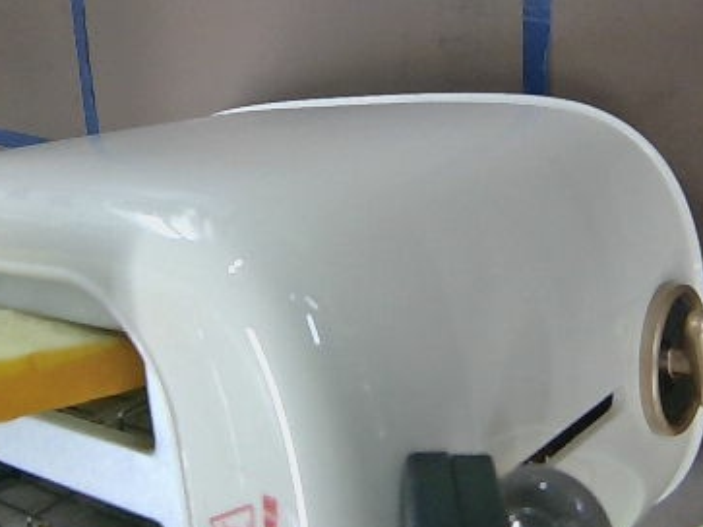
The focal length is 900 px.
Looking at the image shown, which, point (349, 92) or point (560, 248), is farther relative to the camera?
point (349, 92)

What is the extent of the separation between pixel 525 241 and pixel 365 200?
39mm

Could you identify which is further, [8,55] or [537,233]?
[8,55]

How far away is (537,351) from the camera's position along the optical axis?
0.188 m

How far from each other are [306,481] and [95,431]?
74 millimetres

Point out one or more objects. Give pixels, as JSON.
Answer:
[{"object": "clear lever knob", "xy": [560, 514]}]

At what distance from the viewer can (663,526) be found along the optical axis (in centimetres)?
30.6

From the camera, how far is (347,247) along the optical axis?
16.7 centimetres

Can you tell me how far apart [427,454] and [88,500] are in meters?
0.141

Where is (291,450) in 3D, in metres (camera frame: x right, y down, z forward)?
(-0.010, 0.031, 0.155)

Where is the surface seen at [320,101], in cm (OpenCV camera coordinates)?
(-1.1, -5.9, 32.6)

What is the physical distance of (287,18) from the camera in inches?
13.53

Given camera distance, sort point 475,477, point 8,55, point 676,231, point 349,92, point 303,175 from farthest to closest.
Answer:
point 8,55 > point 349,92 > point 676,231 > point 303,175 > point 475,477

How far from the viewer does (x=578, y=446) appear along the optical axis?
0.666 feet

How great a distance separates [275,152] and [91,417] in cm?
8.0

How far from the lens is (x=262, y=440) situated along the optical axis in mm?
159

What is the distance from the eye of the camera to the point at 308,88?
1.145ft

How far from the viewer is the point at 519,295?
18.7cm
